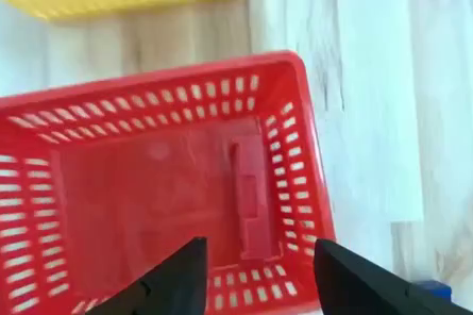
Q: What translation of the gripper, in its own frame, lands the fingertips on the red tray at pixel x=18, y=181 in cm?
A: left: 11.7, up: 0.1 and forward: 6.8
